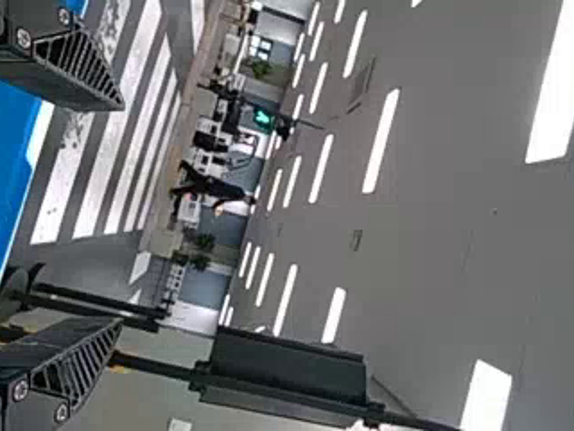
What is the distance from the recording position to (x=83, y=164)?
268.6 centimetres

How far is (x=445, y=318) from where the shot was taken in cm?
264.1

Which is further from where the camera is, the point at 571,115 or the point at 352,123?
the point at 352,123

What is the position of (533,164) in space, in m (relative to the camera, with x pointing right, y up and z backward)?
(1.401, 0.292, -2.295)

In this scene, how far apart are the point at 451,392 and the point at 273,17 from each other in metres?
11.20

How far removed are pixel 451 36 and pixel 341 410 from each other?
3.50 meters

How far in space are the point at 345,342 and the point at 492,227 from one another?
6.698 feet

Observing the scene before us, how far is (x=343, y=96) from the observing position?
6.74m

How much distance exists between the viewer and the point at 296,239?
22.863 feet

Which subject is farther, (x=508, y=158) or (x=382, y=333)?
(x=382, y=333)

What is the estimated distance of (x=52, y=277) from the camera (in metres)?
2.73

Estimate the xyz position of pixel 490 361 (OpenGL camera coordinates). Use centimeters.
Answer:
(110.5, -79.9, -218.4)

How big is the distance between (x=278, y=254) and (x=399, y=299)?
4.68 m

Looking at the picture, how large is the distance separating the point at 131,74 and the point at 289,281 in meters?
4.24

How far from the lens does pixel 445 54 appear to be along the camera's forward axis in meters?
3.72

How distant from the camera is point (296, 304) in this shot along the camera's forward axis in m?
5.87

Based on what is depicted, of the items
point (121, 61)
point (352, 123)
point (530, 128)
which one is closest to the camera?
point (530, 128)

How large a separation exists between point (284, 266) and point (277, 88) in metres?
6.07

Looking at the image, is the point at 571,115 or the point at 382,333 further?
the point at 382,333

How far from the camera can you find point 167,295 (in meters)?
11.19

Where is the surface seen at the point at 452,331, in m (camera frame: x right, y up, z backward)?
(1.053, -0.740, -2.545)

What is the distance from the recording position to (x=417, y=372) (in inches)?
108.75

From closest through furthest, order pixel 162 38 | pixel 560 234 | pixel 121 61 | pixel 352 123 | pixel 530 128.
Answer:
1. pixel 560 234
2. pixel 530 128
3. pixel 121 61
4. pixel 162 38
5. pixel 352 123
